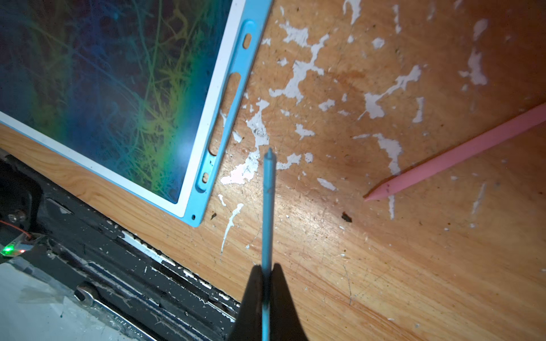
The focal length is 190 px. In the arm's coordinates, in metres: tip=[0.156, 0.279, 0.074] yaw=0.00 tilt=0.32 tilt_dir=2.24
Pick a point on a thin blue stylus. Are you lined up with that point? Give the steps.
Thin blue stylus: at (268, 204)
Spot straight below the gripper: (284, 218)
Error right in the picture ≈ 0.001 m
Error up in the picture ≈ 0.039 m
Picture right, in the arm's axes = (cos(yaw), sin(yaw)) = (cos(0.00), sin(0.00)) = (1.000, 0.000)
Picture up, in the arm's axes = (-sin(yaw), cos(yaw)) = (0.000, 1.000)
Move = error right × picture right + error up × picture up = 0.001 × (1.000, 0.000) + 0.039 × (0.000, 1.000) = (0.001, 0.039) m
Target = tip + move = (0.156, 0.279) + (0.001, 0.039) = (0.157, 0.318) m
Distance to move = √(0.001² + 0.039²) = 0.039 m
Lined up (within 0.02 m)? 0.039 ≥ 0.02, so no
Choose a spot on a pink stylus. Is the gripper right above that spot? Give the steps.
Pink stylus: at (463, 152)
Spot straight below the gripper: (284, 218)
Error right in the picture ≈ 0.109 m
Error up in the picture ≈ 0.054 m
Picture right, in the arm's axes = (cos(yaw), sin(yaw)) = (cos(0.00), sin(0.00)) = (1.000, 0.000)
Picture up, in the arm's axes = (-sin(yaw), cos(yaw)) = (0.000, 1.000)
Move = error right × picture right + error up × picture up = 0.109 × (1.000, 0.000) + 0.054 × (0.000, 1.000) = (0.109, 0.054) m
Target = tip + move = (0.156, 0.279) + (0.109, 0.054) = (0.265, 0.333) m
Distance to move = √(0.109² + 0.054²) = 0.122 m
Lined up (within 0.02 m)? 0.122 ≥ 0.02, so no
